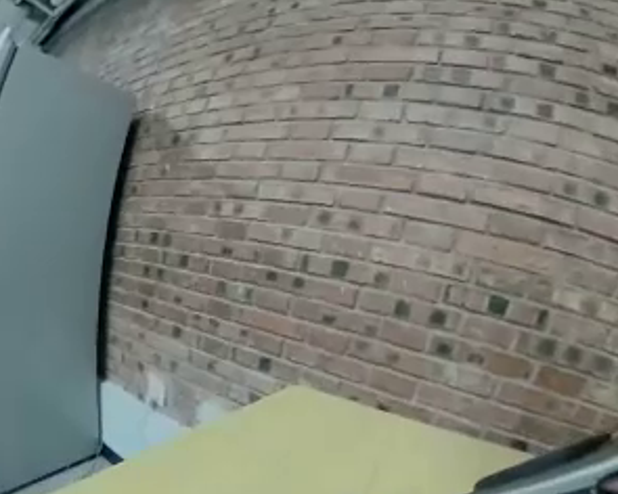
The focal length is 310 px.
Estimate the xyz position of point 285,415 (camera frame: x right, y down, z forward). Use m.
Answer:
(-0.042, 0.256, 0.441)

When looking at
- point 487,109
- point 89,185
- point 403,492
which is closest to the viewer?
point 403,492

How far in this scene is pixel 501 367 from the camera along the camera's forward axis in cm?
58.3

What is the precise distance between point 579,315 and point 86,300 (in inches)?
62.55

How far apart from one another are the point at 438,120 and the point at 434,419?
0.735m

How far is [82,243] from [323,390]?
1.048m

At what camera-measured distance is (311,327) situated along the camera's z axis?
813mm

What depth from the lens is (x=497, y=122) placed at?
2.273ft

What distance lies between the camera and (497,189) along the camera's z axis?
665 mm

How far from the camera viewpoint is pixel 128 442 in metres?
1.117

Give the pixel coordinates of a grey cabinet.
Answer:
(45, 296)

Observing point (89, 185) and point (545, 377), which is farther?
point (89, 185)

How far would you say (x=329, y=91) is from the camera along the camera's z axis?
0.916 metres

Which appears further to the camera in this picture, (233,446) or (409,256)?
(409,256)

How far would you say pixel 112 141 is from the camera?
3.928 ft

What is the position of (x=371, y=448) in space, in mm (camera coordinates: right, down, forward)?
(81, 271, 361)

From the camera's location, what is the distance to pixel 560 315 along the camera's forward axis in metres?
0.549

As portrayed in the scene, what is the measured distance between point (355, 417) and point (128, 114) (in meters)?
1.391
